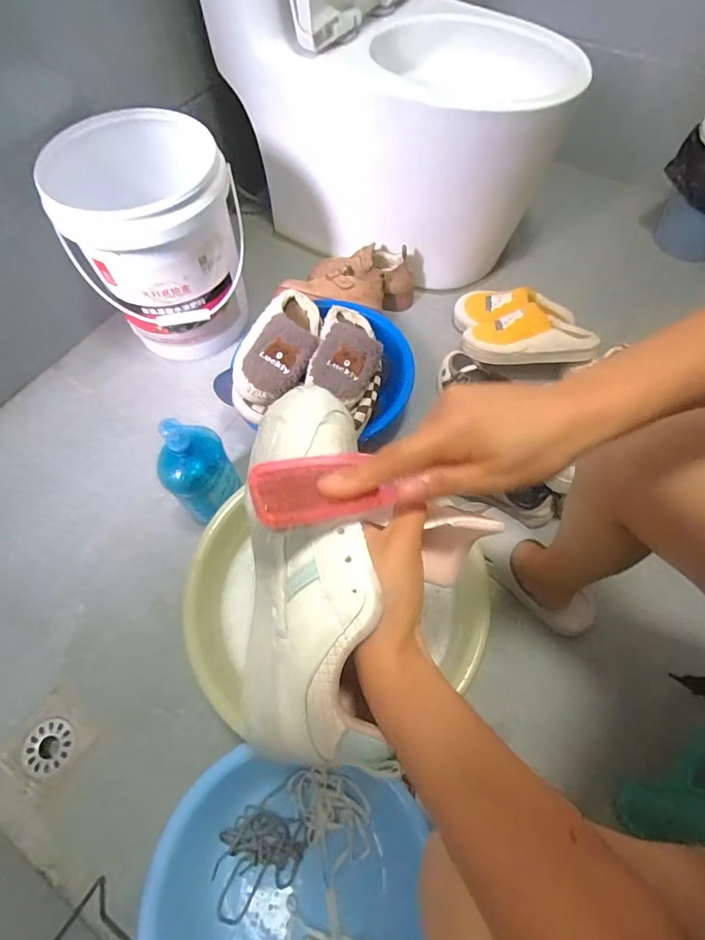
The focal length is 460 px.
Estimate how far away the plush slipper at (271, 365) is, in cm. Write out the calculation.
Edges: (311, 300), (238, 412)
Actual size parallel to the image plane: about 23.5 cm
Size in the image = sqrt((311 - 238)^2 + (412 - 300)^2) = 134 px
Depth = focal length * actual size / size in the image = 460 * 23.5 / 134 = 80.7 cm
